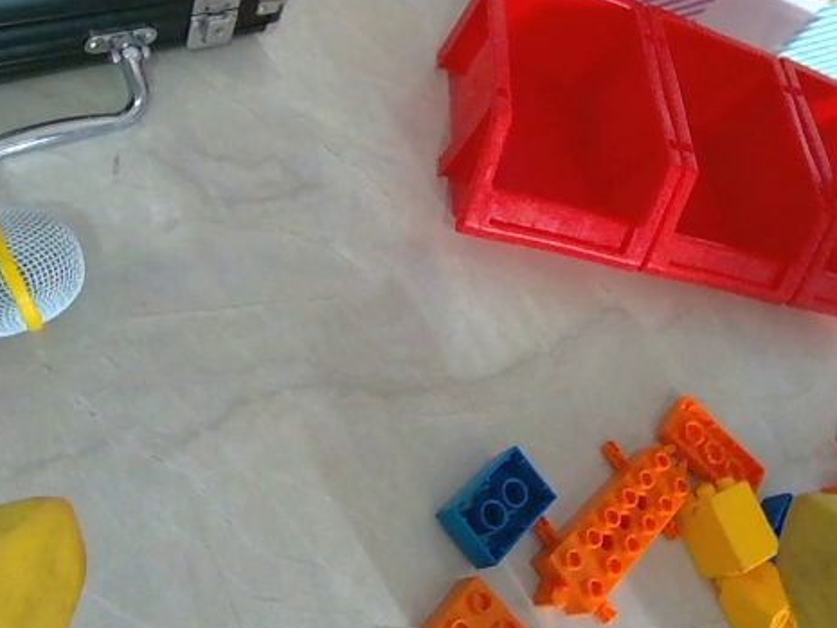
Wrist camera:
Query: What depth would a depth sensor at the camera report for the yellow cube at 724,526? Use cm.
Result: 35.8
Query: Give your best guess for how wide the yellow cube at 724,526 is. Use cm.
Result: 4.3
